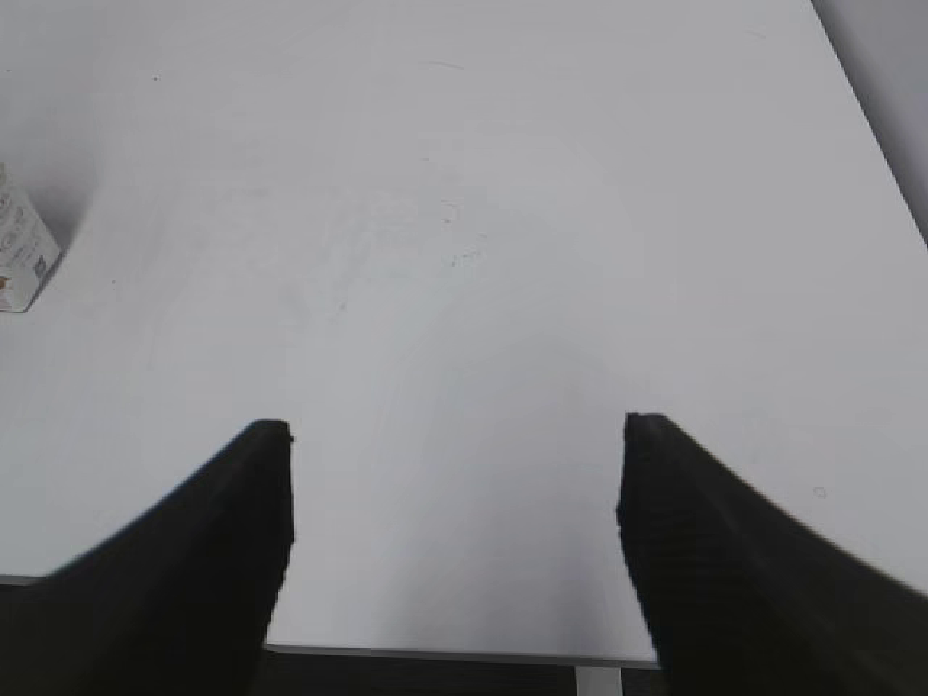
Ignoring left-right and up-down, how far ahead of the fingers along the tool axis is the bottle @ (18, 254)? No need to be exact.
Approx. 29 centimeters.

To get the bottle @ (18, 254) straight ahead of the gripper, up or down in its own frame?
Move the gripper down.

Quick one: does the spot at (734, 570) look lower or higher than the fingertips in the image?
In the image, the spot at (734, 570) appears lower than the fingertips.

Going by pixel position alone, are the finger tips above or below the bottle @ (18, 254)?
The finger tips appear below the bottle @ (18, 254) in the shot.

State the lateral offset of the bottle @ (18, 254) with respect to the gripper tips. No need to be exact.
Should be 24 centimeters to the left.

